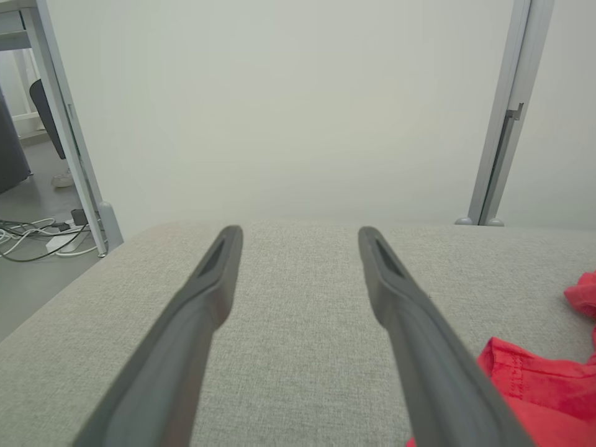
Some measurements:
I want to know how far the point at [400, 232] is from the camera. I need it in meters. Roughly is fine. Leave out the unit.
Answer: 0.41
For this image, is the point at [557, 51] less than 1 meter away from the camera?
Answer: yes
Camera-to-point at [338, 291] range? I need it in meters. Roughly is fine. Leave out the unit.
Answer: 0.30
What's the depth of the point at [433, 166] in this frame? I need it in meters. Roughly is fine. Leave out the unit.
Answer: 0.66
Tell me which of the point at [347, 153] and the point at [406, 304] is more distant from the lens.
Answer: point at [347, 153]
